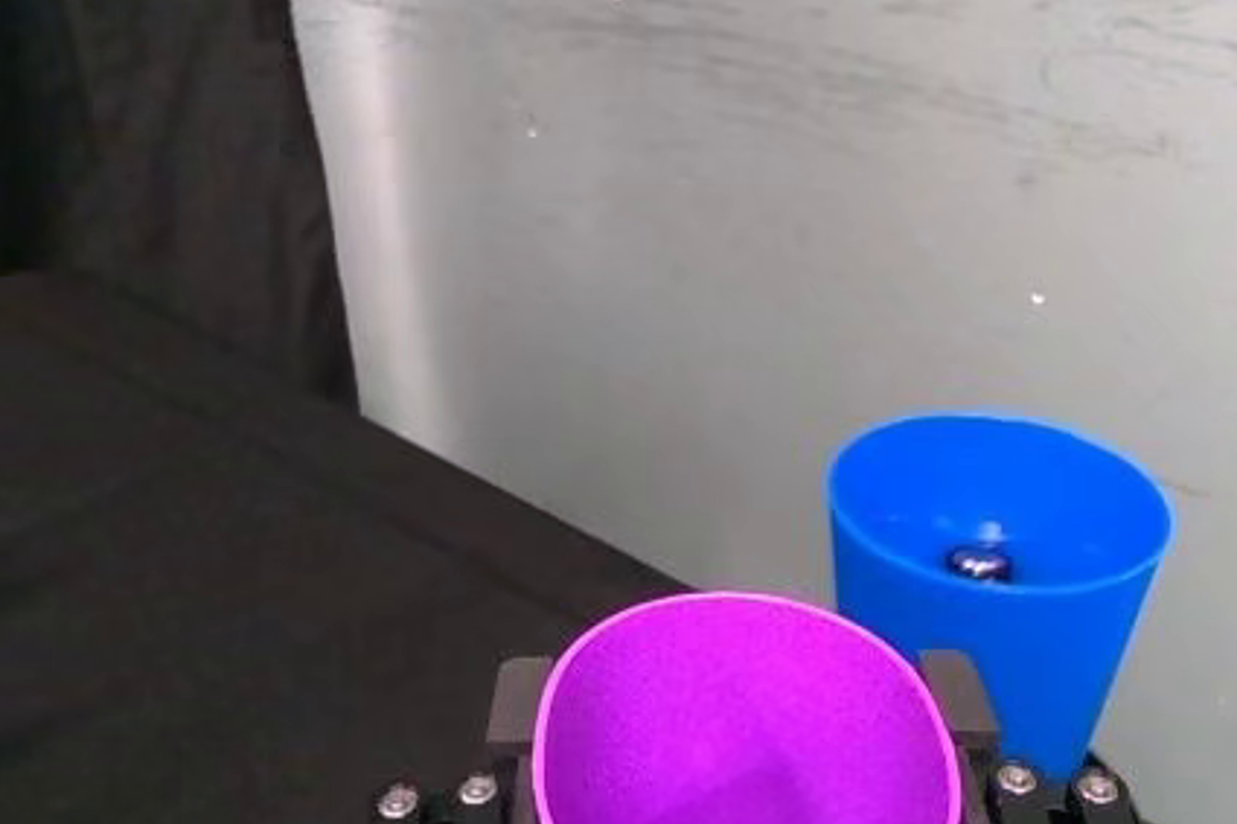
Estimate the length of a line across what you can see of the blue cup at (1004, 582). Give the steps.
True size ~ 5.5 cm
Endpoints: (832, 515), (1130, 631)
Size in pixels = sqrt((1130 - 832)**2 + (631 - 515)**2) = 320 px
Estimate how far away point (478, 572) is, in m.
0.484
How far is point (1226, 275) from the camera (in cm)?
58.6
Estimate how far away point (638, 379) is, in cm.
89.6
